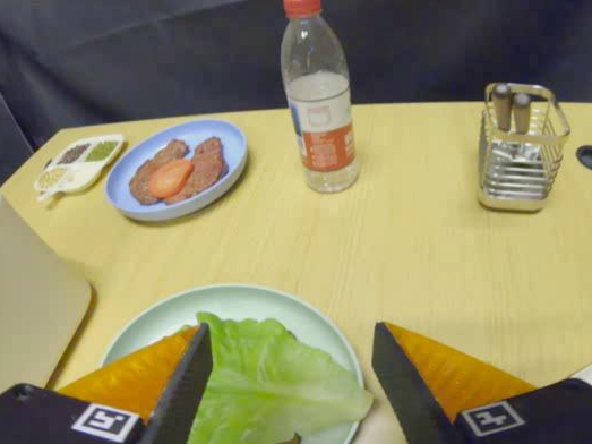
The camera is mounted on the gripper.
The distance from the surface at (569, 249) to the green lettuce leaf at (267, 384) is 30 cm.
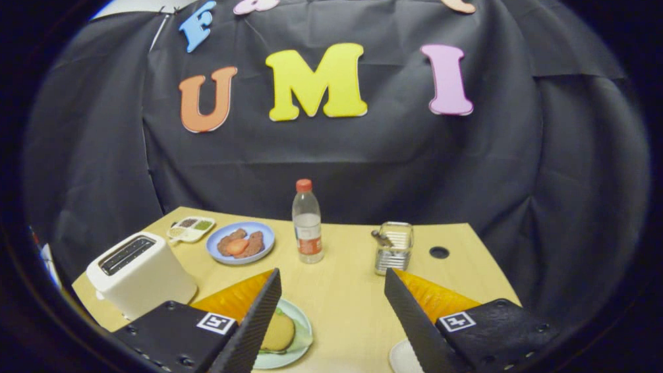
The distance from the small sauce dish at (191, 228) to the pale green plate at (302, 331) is 57 cm.
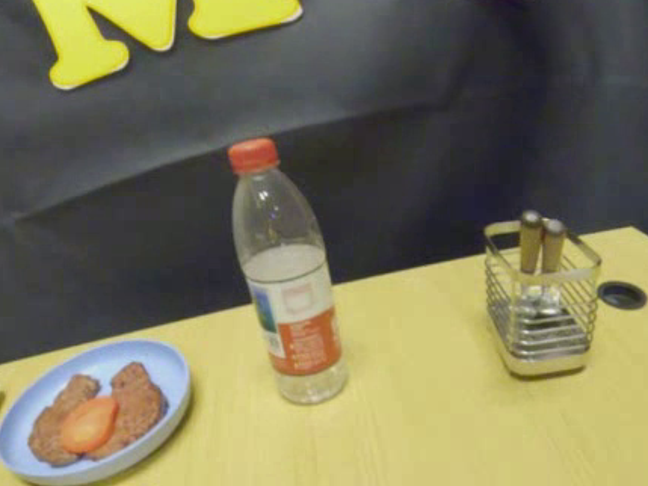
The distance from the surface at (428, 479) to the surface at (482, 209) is 54 cm.
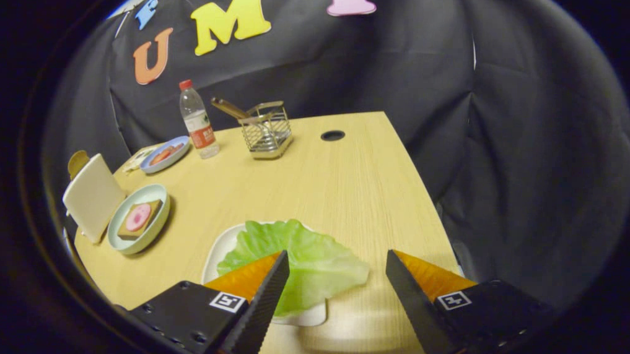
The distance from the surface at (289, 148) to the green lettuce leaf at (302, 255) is 30 cm.
